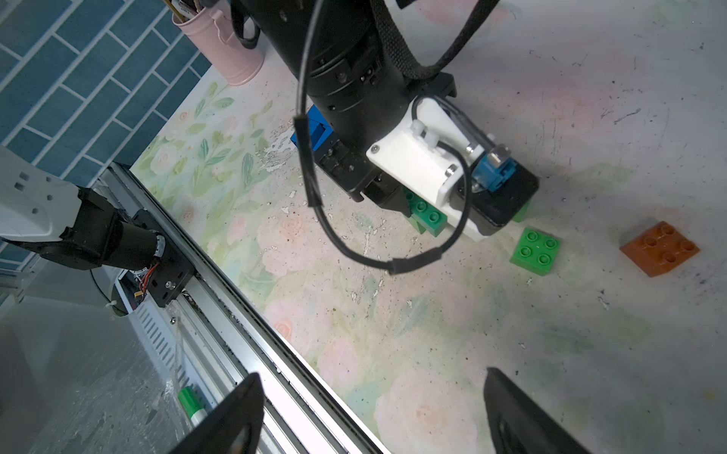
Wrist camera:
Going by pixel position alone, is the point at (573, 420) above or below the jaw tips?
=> Below.
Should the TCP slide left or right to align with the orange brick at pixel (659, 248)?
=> Right.
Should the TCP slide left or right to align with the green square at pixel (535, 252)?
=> Right.
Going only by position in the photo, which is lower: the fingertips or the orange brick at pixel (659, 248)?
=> The fingertips.
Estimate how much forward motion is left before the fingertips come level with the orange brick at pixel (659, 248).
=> 5 inches.
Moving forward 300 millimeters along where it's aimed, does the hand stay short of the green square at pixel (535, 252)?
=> No.
